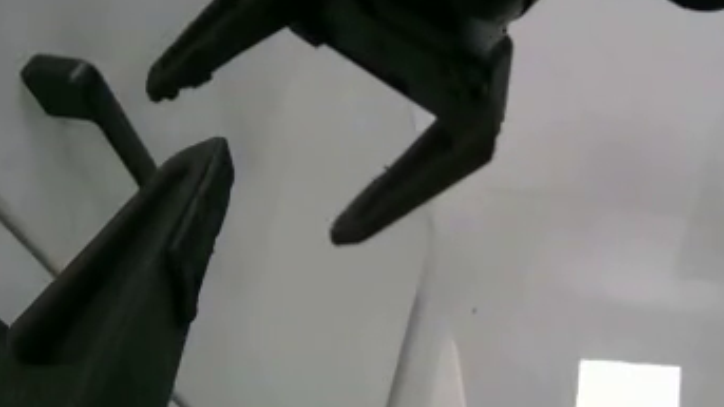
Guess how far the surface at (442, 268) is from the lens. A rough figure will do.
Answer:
Roughly 91cm
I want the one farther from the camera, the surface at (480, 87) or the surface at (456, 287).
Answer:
The surface at (456, 287)
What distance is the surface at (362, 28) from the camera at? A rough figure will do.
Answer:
Roughly 29cm
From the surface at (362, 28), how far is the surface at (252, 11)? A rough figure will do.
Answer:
Roughly 4cm
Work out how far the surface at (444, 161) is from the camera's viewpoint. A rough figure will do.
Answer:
Roughly 27cm
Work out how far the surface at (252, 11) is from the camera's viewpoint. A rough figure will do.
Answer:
Roughly 29cm
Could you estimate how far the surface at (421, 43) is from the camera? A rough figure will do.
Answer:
Roughly 27cm
